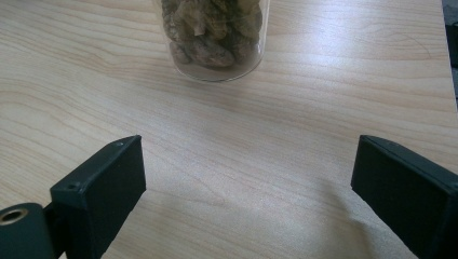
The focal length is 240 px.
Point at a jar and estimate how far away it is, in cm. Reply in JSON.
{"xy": [215, 29], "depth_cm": 11.8}
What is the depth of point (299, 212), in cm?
10.3
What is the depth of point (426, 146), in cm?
11.8
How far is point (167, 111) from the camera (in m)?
0.136
